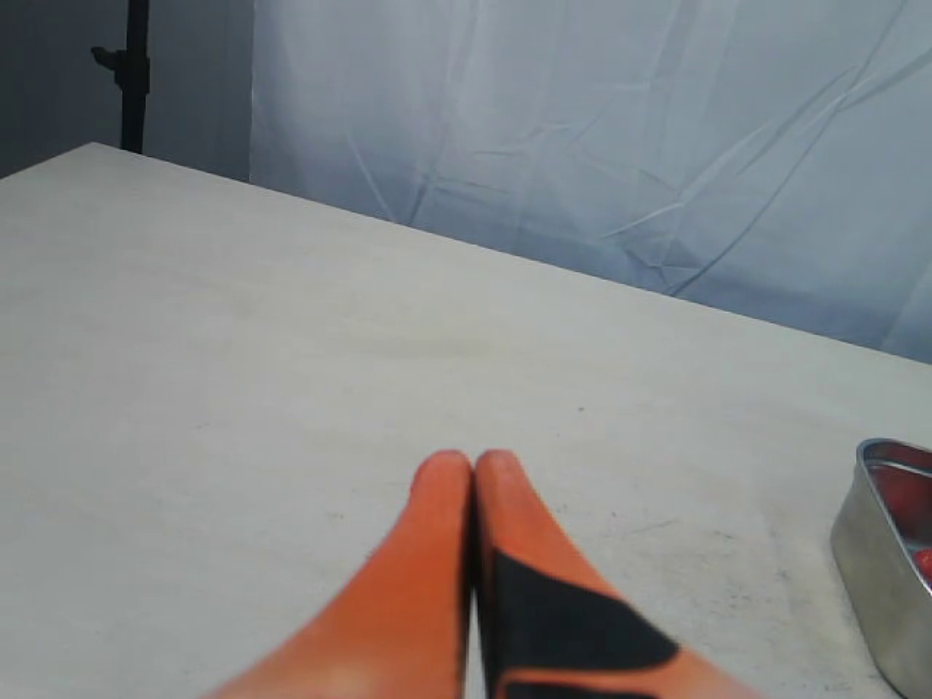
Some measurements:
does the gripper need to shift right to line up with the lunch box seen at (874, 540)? Yep.
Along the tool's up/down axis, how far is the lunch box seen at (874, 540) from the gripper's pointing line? Down 160 mm.
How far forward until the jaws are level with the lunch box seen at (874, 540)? About 199 mm.
